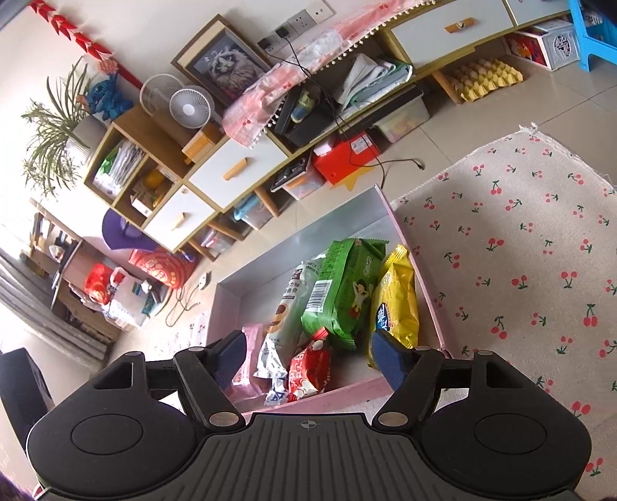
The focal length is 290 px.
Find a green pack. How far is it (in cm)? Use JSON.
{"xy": [343, 285], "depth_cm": 23.7}
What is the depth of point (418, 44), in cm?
65.5
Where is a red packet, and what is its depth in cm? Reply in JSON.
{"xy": [309, 370], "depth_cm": 21.9}
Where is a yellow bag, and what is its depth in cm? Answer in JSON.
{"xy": [397, 297], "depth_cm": 20.0}
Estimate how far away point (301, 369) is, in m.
0.22
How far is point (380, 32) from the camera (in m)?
0.67
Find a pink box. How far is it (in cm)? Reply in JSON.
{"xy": [426, 297], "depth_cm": 18.4}
